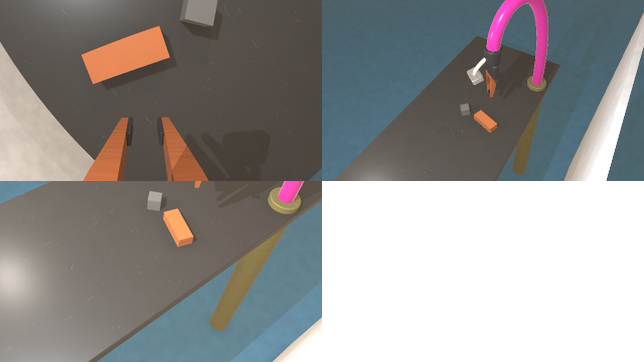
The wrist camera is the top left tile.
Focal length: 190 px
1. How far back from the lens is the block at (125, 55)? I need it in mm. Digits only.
219
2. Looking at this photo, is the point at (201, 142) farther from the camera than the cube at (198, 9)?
yes
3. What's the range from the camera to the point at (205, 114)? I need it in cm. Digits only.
28.0
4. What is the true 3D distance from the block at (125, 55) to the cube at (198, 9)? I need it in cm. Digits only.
10.1
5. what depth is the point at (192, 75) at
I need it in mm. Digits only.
261
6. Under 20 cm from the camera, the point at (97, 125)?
no
